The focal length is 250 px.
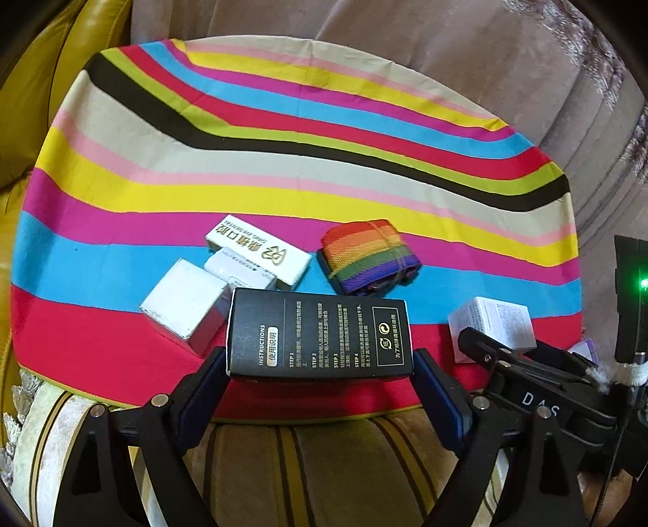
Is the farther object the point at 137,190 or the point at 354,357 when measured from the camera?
the point at 137,190

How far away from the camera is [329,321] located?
0.103 m

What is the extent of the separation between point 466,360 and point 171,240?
0.830ft

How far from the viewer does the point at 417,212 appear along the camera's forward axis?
286mm

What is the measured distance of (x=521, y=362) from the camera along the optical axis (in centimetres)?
8.7

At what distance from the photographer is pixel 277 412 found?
0.135 meters

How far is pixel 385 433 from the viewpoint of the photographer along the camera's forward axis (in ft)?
0.407

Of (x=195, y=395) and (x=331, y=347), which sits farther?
(x=331, y=347)

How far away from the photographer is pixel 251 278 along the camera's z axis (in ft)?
0.498

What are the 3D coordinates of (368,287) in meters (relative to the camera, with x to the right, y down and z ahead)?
(0.035, 0.005, 0.177)

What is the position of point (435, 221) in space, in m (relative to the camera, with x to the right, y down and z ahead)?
(0.148, -0.074, 0.286)

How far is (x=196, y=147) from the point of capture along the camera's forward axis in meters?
0.266

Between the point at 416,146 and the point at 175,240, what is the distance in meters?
0.456

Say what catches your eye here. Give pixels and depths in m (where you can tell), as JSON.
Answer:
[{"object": "gold logo", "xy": [259, 253], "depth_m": 0.177}, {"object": "silver-white cube box", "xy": [186, 304], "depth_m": 0.124}, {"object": "rolled rainbow strap", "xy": [371, 255], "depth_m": 0.179}, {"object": "small white box", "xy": [239, 271], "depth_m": 0.153}, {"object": "yellow sofa", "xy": [33, 101]}, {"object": "black box", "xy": [320, 337], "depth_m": 0.099}]

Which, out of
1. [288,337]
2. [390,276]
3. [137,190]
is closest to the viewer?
[288,337]

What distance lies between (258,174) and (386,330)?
9.12 inches

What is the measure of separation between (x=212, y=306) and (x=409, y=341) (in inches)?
4.10

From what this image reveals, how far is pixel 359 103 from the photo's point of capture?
0.424 metres
